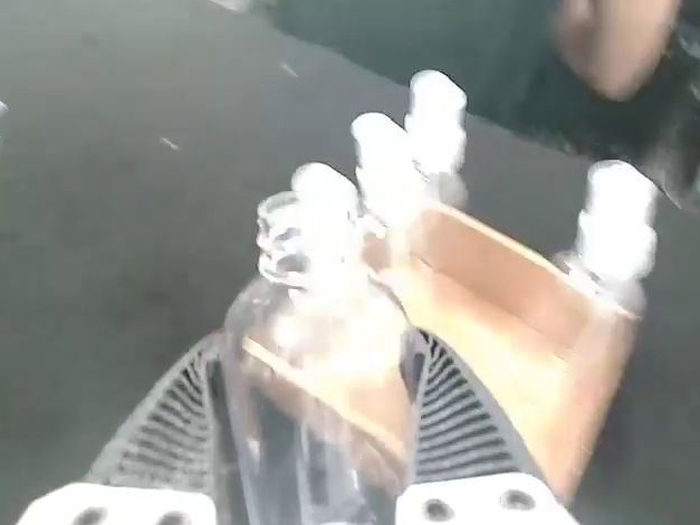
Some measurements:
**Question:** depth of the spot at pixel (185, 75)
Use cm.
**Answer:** Close to 45.6 cm.

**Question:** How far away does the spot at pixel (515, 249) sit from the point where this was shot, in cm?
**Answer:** The spot at pixel (515, 249) sits about 30.3 cm away.

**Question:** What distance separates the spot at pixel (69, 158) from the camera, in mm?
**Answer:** Depth: 380 mm.

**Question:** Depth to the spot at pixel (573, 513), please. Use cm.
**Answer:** Close to 25.6 cm.

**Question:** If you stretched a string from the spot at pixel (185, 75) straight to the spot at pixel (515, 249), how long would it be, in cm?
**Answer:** 33.2 cm or so.

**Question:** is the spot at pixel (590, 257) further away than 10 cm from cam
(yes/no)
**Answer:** yes

